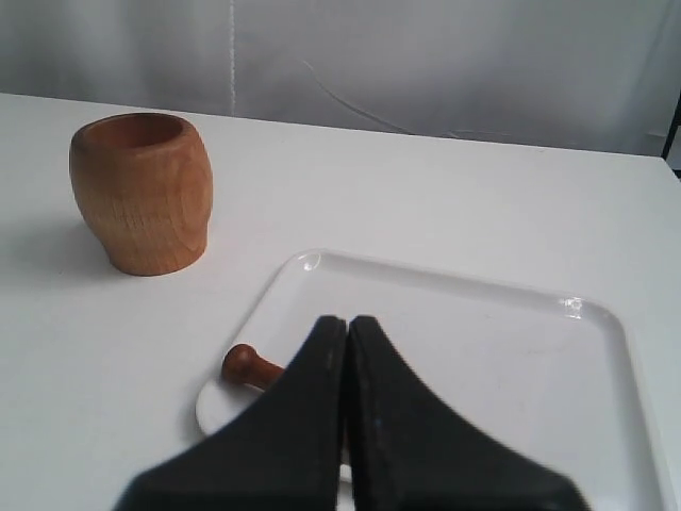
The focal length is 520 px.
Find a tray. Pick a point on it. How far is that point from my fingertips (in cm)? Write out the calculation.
Where the fingertips would meet: pixel (346, 381), depth ≈ 12.0 cm
Tray: pixel (533, 364), depth ≈ 36.6 cm
Ahead = object depth − fingertip depth = 36.6 − 12.0 = 24.6 cm
Right of the fingertips ≈ 13.3 cm
Down from the fingertips ≈ 5.6 cm
Total distance = √(ahead² + right² + down²) = √(24.6² + 13.3² + 5.6²) = 28.5 cm
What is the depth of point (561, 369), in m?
0.363
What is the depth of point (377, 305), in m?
0.414
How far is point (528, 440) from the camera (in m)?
0.315
